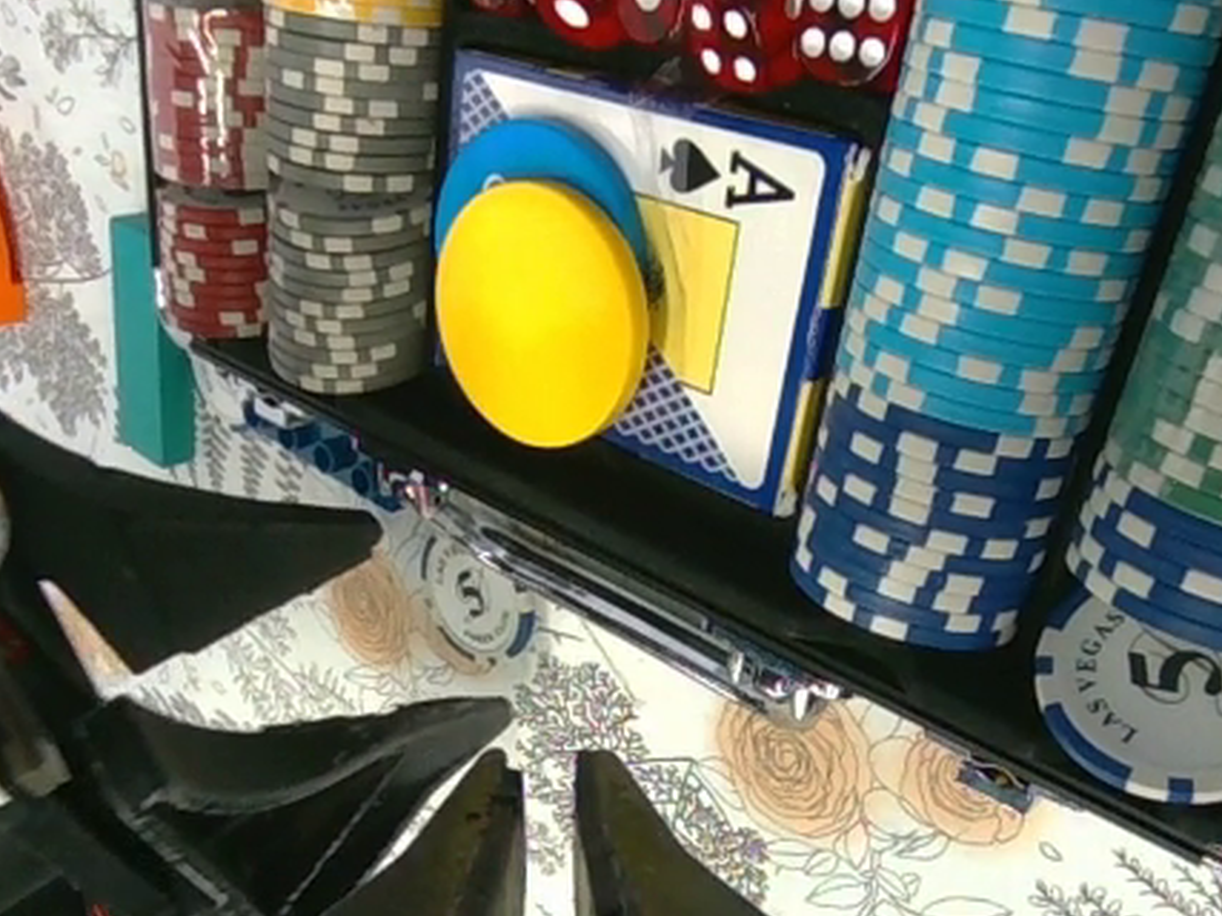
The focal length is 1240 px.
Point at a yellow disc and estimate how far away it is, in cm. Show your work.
Pixel: (539, 284)
Edge pixels: (510, 183), (575, 441)
Size in pixels = sqrt((575 - 510)^2 + (441 - 183)^2) = 266 px
Physical size: about 4.9 cm
Distance from the camera = focal length * physical size / size in pixels = 1240 * 4.9 / 266 = 22.8 cm
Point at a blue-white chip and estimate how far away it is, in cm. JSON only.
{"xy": [1189, 722], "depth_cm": 17.8}
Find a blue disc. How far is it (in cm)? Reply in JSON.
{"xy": [530, 150], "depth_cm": 23.0}
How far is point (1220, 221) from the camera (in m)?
0.148
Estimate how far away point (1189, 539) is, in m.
0.159
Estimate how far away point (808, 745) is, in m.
0.274
